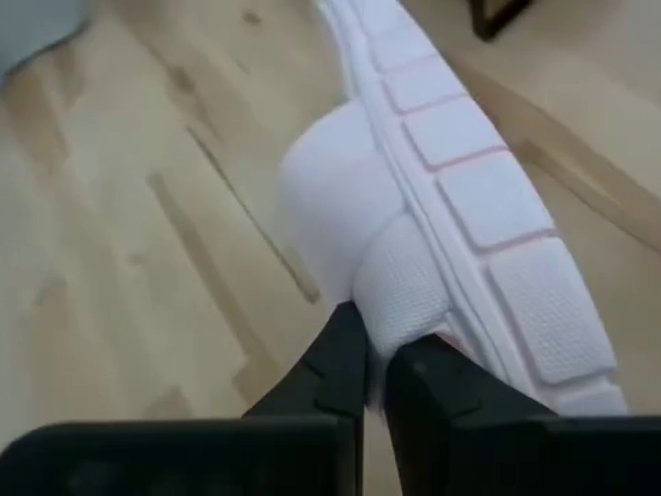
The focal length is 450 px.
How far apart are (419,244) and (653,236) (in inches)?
5.34

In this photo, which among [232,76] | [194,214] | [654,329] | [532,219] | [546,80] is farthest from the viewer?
[232,76]

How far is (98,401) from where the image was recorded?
0.263m

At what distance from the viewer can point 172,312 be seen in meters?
0.261

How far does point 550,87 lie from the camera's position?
209 millimetres

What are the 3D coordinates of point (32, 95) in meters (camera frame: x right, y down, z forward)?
(-0.265, -0.135, 0.399)

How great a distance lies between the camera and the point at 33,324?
307mm

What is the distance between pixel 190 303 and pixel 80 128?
0.648 feet

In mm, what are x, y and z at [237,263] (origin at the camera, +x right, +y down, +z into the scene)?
(-52, 9, 252)

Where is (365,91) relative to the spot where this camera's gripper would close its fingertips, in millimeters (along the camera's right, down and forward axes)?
(-3, -58, 5)

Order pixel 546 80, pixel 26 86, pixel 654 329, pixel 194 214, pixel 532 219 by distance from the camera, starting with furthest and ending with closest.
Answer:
pixel 26 86
pixel 194 214
pixel 546 80
pixel 654 329
pixel 532 219

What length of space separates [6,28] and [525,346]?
489mm

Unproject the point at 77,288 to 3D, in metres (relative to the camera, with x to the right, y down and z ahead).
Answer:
(-0.168, 0.027, 0.300)

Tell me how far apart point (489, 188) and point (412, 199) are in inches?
0.65

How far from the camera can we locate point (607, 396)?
8.0 centimetres

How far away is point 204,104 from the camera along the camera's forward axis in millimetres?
303

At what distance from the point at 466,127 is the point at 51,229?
1.076 feet

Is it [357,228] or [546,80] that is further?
[546,80]

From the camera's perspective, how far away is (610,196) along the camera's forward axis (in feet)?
0.606

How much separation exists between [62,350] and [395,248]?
0.903 ft

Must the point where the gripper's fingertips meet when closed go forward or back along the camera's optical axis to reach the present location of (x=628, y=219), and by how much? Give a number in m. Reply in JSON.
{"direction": "forward", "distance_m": 0.070}

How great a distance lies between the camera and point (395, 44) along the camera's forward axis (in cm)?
12.0

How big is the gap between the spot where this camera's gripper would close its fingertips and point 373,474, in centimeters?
11.3

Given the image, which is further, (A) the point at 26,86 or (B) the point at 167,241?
(A) the point at 26,86

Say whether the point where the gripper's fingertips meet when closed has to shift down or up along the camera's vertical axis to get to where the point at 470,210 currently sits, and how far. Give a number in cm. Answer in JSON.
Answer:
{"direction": "up", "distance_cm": 2.6}

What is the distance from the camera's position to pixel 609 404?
3.13 inches

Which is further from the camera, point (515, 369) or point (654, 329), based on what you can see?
point (654, 329)
